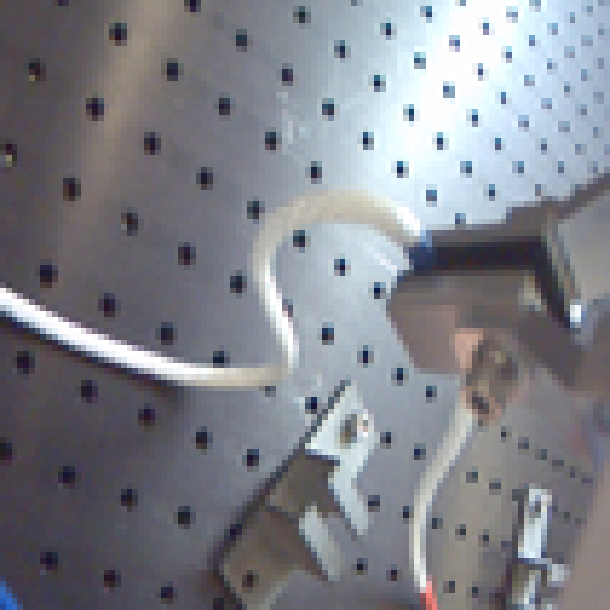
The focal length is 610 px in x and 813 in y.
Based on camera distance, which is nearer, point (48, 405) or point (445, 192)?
point (48, 405)

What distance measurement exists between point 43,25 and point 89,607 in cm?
16.0

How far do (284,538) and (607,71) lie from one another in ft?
1.299

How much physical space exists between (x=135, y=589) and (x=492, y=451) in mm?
219

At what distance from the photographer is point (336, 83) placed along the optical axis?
0.272 meters

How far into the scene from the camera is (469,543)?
0.334m

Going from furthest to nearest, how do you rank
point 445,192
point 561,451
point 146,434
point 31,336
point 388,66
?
point 561,451
point 445,192
point 388,66
point 146,434
point 31,336

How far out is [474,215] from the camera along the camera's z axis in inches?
13.11

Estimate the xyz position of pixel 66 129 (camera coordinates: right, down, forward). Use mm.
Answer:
(-84, -47, 199)

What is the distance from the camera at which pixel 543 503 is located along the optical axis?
0.371 metres

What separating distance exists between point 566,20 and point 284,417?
0.322 meters

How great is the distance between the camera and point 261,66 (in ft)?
0.813

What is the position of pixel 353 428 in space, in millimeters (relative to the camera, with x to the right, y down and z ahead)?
(22, 42, 270)

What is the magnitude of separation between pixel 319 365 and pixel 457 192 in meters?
0.117

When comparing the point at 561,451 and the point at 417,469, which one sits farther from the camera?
the point at 561,451

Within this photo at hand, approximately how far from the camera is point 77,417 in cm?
20.2

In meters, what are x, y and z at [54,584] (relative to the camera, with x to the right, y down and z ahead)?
(-0.089, 0.075, 0.195)

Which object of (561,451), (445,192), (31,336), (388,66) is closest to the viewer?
(31,336)

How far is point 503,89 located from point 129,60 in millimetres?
237

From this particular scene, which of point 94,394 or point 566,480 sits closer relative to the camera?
point 94,394

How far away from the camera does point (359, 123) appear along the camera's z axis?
0.281m

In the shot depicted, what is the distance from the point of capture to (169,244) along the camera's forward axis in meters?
0.224

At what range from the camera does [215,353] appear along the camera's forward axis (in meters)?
0.243
